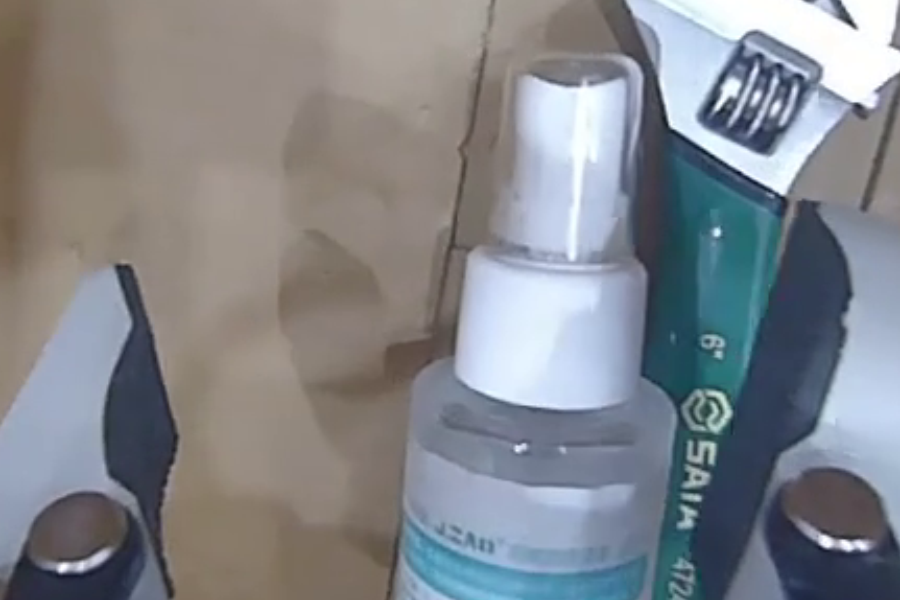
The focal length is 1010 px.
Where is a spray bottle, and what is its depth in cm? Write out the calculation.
Position in the image: (533, 490)
Edges: (403, 486), (659, 511)
Apparent size = √((659 - 403)² + (511 - 486)²) = 257 px
True size ≈ 3.3 cm
Depth = focal length × true size / apparent size = 1010 × 3.3 / 257 = 13.0 cm
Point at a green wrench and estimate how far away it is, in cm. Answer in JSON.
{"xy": [756, 61], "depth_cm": 13.7}
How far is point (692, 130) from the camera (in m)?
0.142
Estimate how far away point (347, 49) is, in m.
0.154
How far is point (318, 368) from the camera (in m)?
0.169
